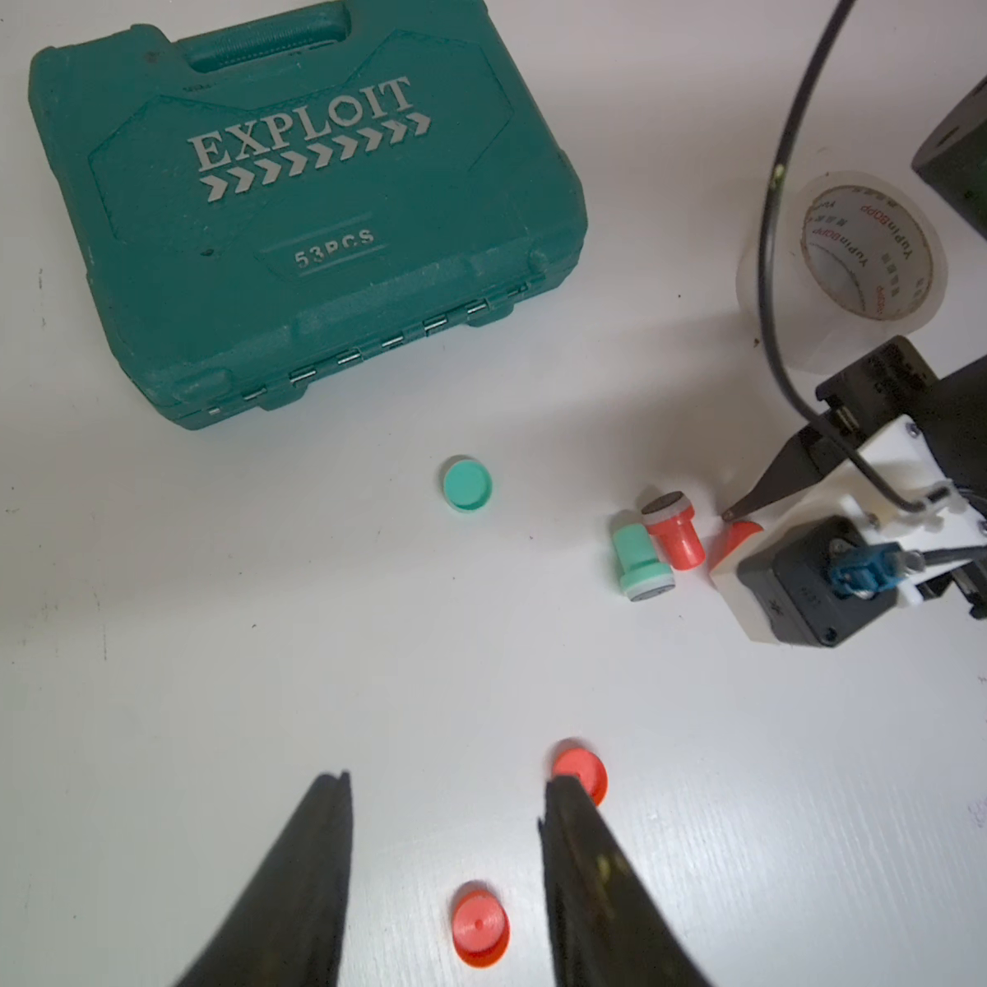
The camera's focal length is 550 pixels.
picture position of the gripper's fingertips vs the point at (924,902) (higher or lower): higher
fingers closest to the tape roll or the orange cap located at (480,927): the orange cap
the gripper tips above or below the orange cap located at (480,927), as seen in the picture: above
